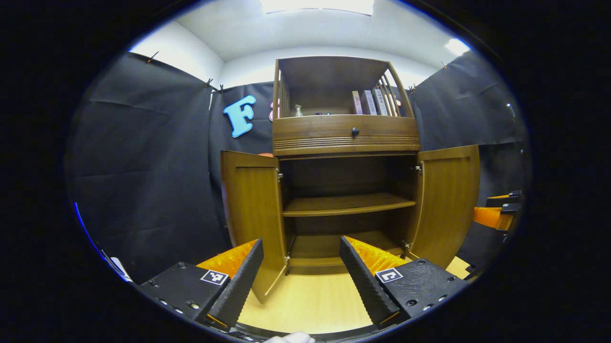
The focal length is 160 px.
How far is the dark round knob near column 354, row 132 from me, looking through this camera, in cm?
Roughly 46 cm.
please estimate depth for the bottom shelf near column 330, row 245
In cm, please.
Roughly 72 cm.
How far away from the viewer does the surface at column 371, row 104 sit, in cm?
Roughly 65 cm.
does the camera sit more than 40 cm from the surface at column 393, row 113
Yes.
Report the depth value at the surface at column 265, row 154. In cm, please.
Roughly 97 cm.
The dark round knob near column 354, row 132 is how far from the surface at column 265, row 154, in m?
Roughly 0.66 m.
